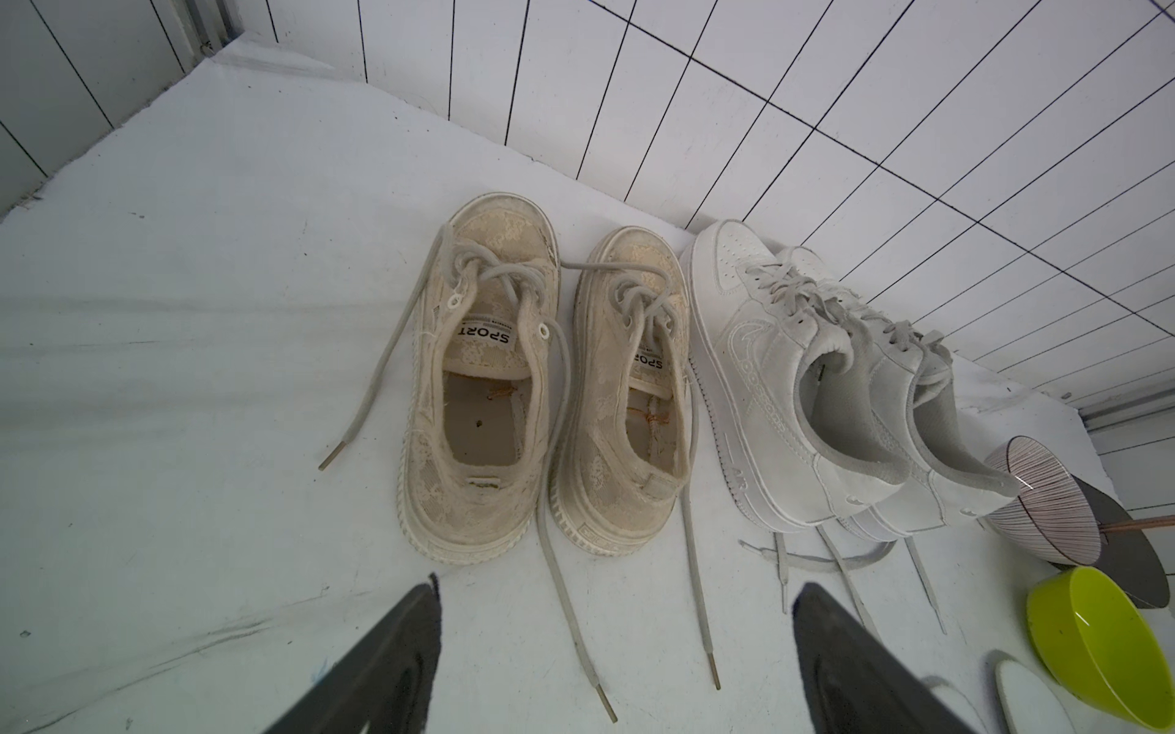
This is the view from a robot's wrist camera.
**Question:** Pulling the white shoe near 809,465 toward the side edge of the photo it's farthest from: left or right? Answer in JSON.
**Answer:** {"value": "left"}

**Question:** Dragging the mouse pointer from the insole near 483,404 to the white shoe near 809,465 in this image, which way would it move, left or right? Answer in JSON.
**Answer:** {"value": "right"}

